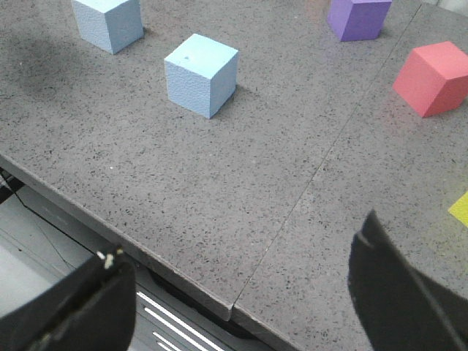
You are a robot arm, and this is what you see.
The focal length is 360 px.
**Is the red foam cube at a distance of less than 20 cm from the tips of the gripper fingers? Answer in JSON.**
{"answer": false}

